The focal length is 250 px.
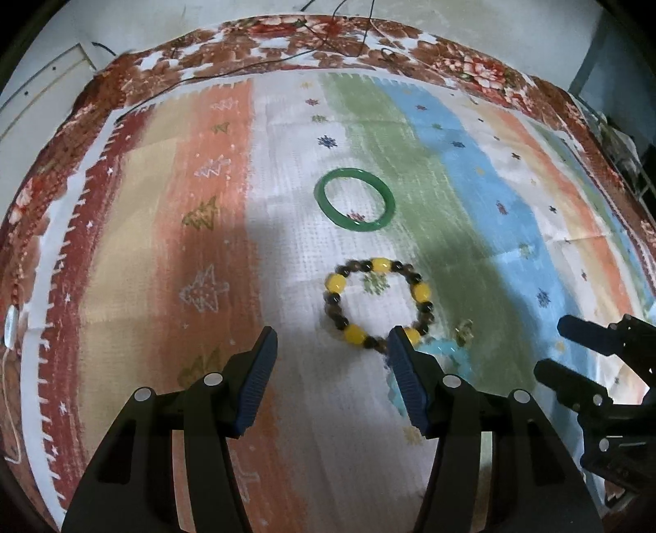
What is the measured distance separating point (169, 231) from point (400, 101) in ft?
1.287

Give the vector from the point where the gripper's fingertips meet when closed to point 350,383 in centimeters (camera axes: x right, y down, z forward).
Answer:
(1.3, 3.9, 2.3)

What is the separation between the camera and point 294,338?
0.164m

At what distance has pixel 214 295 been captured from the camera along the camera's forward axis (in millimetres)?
170

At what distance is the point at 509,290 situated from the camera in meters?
0.201

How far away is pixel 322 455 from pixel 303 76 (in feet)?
1.699

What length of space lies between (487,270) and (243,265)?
218 mm

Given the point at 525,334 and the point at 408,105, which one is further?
the point at 408,105

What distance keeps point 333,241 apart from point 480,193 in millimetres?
199

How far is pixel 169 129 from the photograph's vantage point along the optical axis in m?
0.259

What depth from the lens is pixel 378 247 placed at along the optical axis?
0.205m

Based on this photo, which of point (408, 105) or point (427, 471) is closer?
point (427, 471)

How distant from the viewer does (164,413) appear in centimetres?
5.9

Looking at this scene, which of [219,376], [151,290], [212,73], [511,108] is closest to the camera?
[219,376]

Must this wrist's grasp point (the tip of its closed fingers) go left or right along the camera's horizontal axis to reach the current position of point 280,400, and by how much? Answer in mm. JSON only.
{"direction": "left", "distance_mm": 33}

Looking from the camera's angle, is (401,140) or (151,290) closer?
(151,290)

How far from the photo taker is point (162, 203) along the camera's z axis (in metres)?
0.202

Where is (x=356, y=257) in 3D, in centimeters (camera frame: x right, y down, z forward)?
(1.9, -1.0, 19.8)

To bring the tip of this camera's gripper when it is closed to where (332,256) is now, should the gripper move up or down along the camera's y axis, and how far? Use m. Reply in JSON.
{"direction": "up", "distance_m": 0.046}

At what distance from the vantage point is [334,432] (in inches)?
5.37

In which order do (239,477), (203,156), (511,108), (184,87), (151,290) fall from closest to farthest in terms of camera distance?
(239,477) < (151,290) < (203,156) < (184,87) < (511,108)

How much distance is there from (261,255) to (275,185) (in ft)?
0.251

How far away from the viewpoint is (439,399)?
7.0cm

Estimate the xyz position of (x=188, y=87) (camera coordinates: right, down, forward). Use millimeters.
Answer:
(-269, -343, 321)

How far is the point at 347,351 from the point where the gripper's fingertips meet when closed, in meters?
0.040

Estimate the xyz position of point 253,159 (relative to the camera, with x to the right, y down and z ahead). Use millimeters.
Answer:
(-82, -116, 237)

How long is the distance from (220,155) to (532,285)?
0.367 metres
